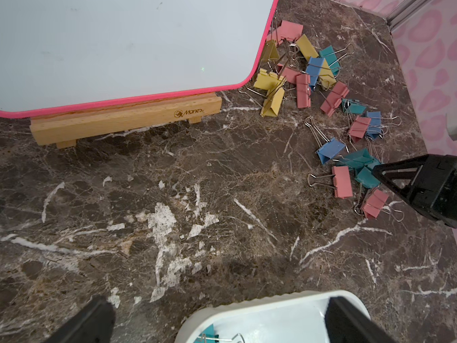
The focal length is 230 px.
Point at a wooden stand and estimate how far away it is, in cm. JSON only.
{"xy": [59, 129], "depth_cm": 20.2}
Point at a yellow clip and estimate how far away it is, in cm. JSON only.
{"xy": [308, 50], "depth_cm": 42.3}
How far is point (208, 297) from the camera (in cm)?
27.2
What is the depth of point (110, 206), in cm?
25.4
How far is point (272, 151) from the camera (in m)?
0.359
